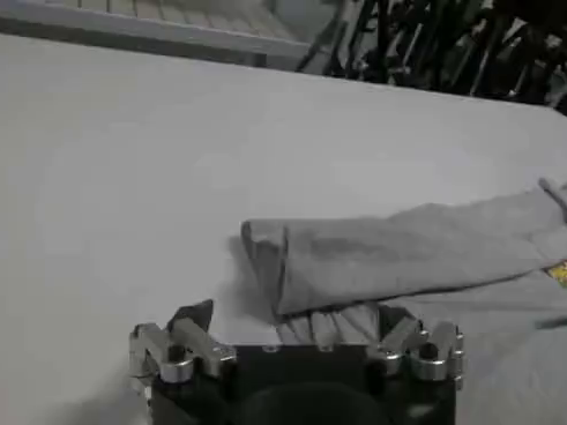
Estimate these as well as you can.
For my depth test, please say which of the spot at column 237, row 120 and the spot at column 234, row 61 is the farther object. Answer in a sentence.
Of the spot at column 237, row 120 and the spot at column 234, row 61, the more remote from the camera is the spot at column 234, row 61.

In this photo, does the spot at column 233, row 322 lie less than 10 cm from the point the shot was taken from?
no

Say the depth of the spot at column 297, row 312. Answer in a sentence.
The camera's distance to the spot at column 297, row 312 comes out to 25.2 cm.

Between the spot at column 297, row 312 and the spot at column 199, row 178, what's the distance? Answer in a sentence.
The distance separating the spot at column 297, row 312 and the spot at column 199, row 178 is roughly 15.6 cm.

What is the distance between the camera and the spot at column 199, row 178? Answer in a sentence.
In this image, the depth of the spot at column 199, row 178 is roughly 34.0 cm.

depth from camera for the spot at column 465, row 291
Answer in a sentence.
The spot at column 465, row 291 has a depth from the camera of 31.9 cm.

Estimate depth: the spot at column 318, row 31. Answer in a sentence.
The spot at column 318, row 31 lies at roughly 133.1 cm from the camera.

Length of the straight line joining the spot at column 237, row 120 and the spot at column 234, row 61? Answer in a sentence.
Going straight from the spot at column 237, row 120 to the spot at column 234, row 61 covers 93.6 cm.

